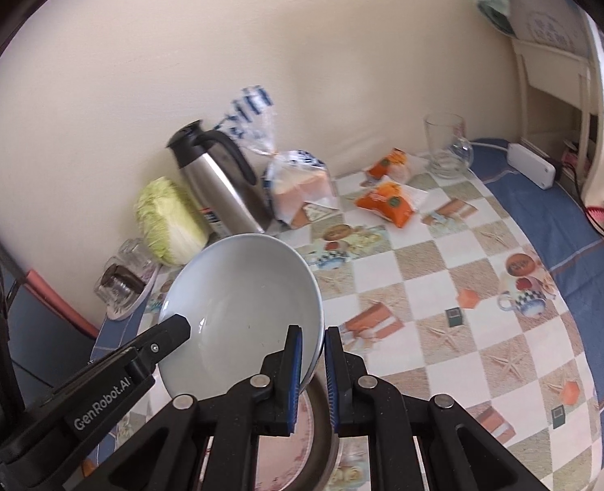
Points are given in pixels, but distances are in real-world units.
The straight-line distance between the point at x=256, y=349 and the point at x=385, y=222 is 33 centimeters.
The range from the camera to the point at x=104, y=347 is 51 centimeters.
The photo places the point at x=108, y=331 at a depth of 55 centimeters.
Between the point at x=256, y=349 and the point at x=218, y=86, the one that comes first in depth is the point at x=256, y=349.
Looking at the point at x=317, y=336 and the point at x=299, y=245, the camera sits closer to the point at x=317, y=336.
